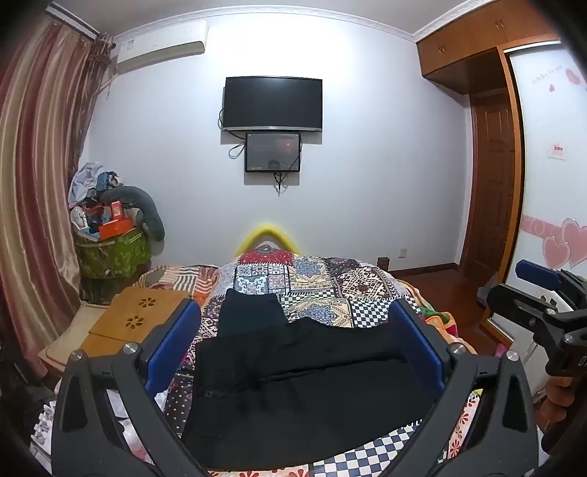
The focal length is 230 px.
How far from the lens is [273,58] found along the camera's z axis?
4.458ft

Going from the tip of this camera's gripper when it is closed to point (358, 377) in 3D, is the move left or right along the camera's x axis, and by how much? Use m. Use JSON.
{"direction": "right", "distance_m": 0.129}

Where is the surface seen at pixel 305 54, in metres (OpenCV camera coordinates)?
(0.088, -1.469, 1.374)

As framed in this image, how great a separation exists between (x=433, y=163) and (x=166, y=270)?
7.682 feet

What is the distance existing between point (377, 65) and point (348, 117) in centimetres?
65.0

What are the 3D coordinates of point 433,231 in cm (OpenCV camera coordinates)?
(144.4, -5.3, 201.4)

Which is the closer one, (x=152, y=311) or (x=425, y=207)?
(x=152, y=311)

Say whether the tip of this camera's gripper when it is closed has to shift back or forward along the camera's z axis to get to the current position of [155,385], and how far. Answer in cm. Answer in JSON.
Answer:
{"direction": "back", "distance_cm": 7.0}

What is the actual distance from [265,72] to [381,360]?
6.122 ft

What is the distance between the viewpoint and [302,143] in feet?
5.246

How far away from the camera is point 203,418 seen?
292 millimetres

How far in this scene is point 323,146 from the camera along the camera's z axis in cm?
162.8

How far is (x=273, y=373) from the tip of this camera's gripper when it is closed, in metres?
0.345

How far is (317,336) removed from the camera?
50.0 centimetres

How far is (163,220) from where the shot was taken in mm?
1586

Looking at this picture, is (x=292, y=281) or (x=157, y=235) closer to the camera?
(x=292, y=281)

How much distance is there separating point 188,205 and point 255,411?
1591 millimetres

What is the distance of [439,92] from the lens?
1596 mm

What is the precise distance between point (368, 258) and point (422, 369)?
6.584ft

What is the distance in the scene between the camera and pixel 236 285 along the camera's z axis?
85.1 cm

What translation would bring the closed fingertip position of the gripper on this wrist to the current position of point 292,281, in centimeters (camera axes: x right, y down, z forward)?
(-0.7, 14.4, 75.2)

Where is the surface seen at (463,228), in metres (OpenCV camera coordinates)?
(1.921, -0.100, 2.031)

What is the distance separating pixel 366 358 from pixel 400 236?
1.773 m

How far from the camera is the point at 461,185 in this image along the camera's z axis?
1922 millimetres

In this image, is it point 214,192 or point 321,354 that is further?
point 214,192

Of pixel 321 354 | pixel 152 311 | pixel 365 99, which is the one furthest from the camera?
pixel 365 99

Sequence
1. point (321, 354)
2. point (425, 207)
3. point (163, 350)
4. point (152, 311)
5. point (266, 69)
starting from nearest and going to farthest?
point (163, 350) → point (321, 354) → point (152, 311) → point (266, 69) → point (425, 207)
